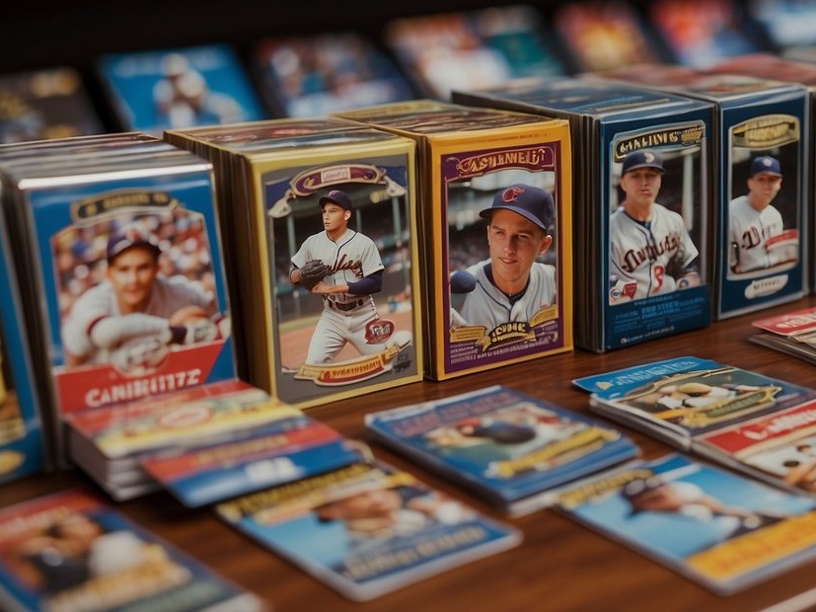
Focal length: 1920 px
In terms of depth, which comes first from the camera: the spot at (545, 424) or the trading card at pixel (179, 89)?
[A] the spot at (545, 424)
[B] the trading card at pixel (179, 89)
A

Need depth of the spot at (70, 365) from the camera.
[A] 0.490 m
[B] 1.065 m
A

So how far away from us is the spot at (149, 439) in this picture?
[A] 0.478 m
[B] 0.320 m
A

